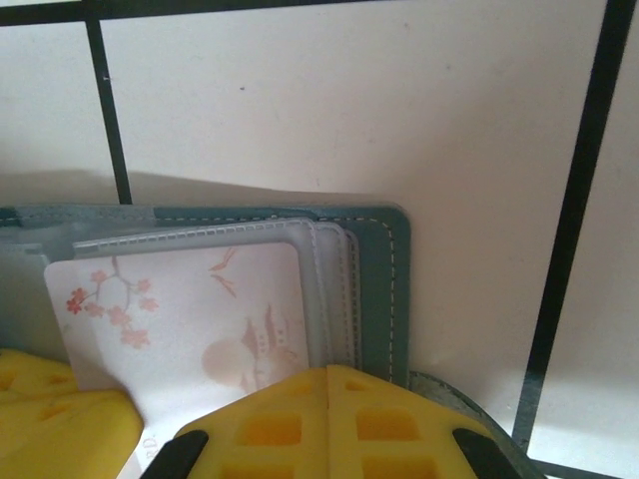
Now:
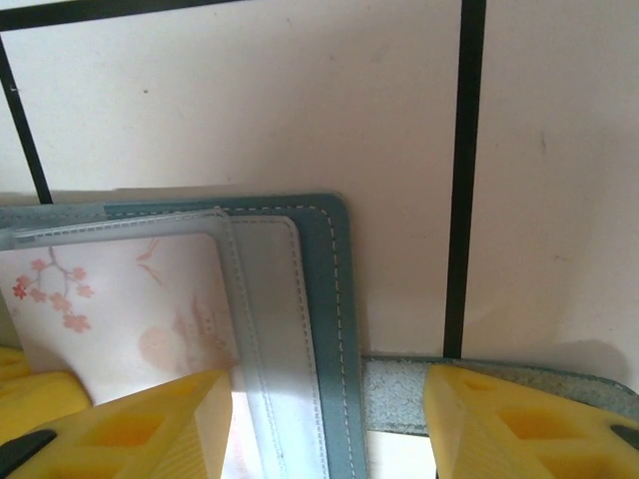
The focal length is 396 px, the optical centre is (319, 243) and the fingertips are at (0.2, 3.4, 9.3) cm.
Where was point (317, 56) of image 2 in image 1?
[431, 63]
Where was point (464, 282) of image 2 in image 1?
[555, 310]
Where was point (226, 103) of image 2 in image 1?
[325, 105]
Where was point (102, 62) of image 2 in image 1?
[200, 55]
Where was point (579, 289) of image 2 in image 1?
out of view
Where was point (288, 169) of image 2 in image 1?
[381, 178]
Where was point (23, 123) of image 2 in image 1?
[111, 112]
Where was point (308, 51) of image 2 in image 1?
[422, 58]
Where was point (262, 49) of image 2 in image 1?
[372, 53]
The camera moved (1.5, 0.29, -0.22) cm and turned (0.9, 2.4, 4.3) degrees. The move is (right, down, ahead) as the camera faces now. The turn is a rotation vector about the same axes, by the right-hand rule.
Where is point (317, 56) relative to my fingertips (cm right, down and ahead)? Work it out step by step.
In image 1: (431, 63)
Lens distortion: small
Corrected for the turn = (431, 63) rotated by (-0.9, -2.4, -4.3) degrees = (399, 65)
Shift in x = 399 - 317 = 82 px
Pixels from centre = 399 - 319 = 80 px
Depth = (focal length * move right - pixels from centre * move ahead) / shift = (396 * 1.5 - 80 * (-0.22)) / 82 = (594 - (-17.6)) / 82 = 611.6 / 82 = 7.5 cm
Right of the camera = (x - centre x) * depth / focal length = (317 - 319) * 7.5 / 396 = 0.0 cm
Down from the camera = (y - centre y) * depth / focal length = (56 - 243) * 7.5 / 396 = -3.5 cm
From the fingertips = (right, down, depth) - fingertips = (0.0, -3.5, 7.5) - (0.2, 3.4, 9.3) = (-0.2, -6.9, -1.8) cm
Between the fingers? no
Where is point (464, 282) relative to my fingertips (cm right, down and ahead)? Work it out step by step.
In image 1: (555, 310)
Lens distortion: small
Corrected for the turn = (555, 310) rotated by (-0.9, -2.4, -4.3) degrees = (538, 298)
Shift in x = 538 - 464 = 74 px
Pixels from centre = 538 - 319 = 219 px
Depth = (focal length * move right - pixels from centre * move ahead) / shift = (396 * 1.5 - 219 * (-0.22)) / 74 = (594 - (-48.18)) / 74 = 642.18 / 74 = 8.7 cm
Right of the camera = (x - centre x) * depth / focal length = (464 - 319) * 8.7 / 396 = 3.2 cm
Down from the camera = (y - centre y) * depth / focal length = (282 - 243) * 8.7 / 396 = 0.9 cm
From the fingertips = (right, down, depth) - fingertips = (3.2, 0.9, 8.7) - (0.2, 3.4, 9.3) = (3.0, -2.5, -0.6) cm
Between the fingers? no
